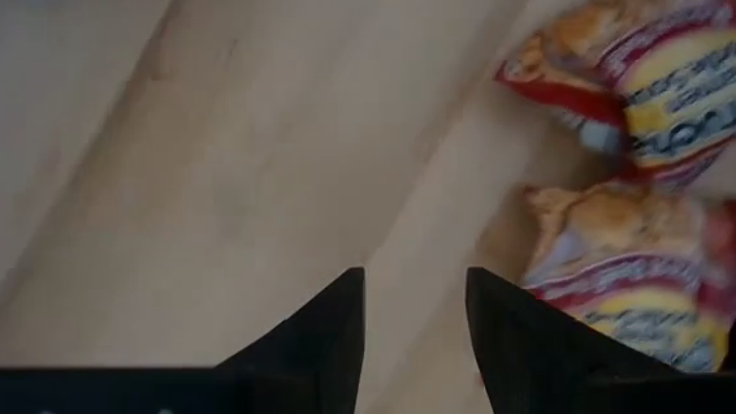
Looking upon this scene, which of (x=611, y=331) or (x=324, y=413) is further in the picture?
(x=611, y=331)

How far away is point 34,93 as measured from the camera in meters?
0.180

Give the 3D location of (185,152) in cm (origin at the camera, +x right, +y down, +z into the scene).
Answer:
(-8.3, -2.4, 19.4)

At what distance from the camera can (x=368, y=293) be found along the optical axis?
0.219m

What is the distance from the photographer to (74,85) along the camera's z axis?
0.182 meters

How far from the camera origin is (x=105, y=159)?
188mm

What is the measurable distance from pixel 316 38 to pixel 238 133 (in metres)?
0.057

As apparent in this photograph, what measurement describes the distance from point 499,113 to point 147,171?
0.173 meters

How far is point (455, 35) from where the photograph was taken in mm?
209

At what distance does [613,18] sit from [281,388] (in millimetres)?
220

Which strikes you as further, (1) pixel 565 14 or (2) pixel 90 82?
(1) pixel 565 14

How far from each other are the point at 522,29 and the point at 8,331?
282mm

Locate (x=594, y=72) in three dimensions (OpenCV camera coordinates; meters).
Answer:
(0.101, -0.060, 0.184)

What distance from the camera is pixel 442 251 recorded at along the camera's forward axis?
0.223m

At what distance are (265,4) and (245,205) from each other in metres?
0.091

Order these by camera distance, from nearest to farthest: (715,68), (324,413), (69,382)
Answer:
(69,382) → (324,413) → (715,68)

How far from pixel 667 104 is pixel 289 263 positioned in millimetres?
184

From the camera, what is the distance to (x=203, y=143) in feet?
0.639

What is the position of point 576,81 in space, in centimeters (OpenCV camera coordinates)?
(9.5, -5.7, 18.8)

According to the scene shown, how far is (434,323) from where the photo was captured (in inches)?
8.98

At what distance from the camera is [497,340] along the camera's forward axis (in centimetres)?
8.2

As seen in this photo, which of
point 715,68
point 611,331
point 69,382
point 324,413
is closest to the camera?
point 69,382

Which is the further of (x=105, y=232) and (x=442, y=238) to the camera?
(x=442, y=238)
